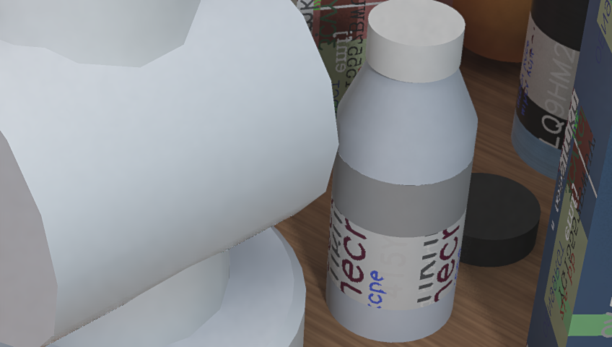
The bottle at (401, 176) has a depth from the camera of 42.3 cm.
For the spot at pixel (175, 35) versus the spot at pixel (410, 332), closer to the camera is the spot at pixel (175, 35).
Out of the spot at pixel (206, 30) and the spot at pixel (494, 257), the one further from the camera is the spot at pixel (494, 257).
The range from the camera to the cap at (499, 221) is 50.0 cm.
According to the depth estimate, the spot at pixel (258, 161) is 38.1 cm from the camera.
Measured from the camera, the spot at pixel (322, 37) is 52.9 cm away.
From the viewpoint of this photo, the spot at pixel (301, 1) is 51.7 cm away.
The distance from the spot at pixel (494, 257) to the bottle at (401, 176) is 8.9 cm.
